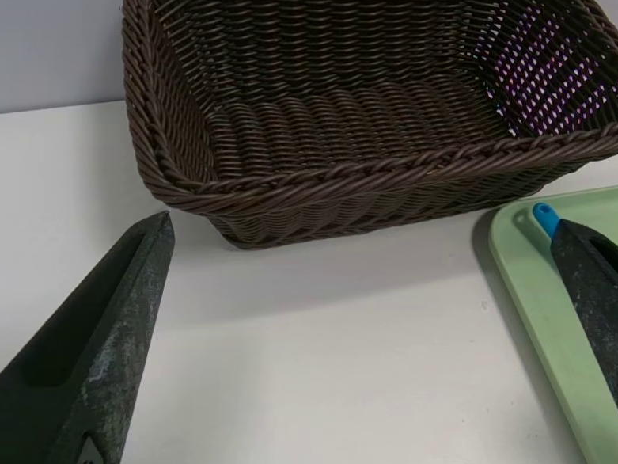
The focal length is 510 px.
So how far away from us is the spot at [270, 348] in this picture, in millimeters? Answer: 303
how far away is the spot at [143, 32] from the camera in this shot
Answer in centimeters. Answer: 30.7
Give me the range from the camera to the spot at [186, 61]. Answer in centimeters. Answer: 37.2
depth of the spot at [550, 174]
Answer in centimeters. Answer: 31.4
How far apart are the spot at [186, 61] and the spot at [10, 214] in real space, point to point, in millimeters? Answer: 163
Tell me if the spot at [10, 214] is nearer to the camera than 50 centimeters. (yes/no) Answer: Yes
